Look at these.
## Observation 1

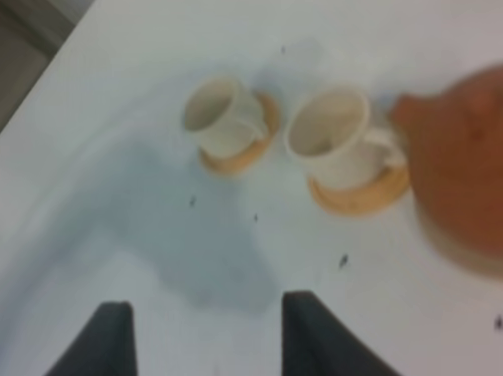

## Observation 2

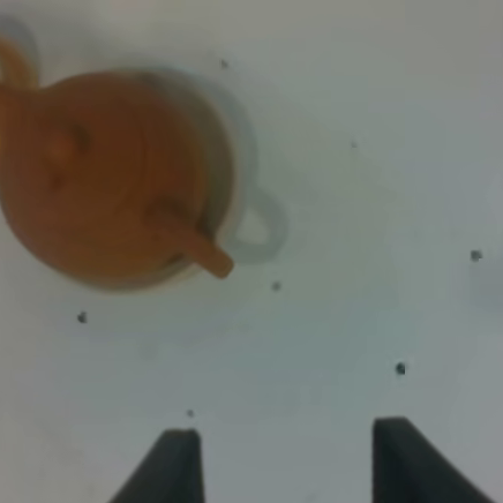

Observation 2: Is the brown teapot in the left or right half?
left
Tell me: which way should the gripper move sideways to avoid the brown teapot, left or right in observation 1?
left
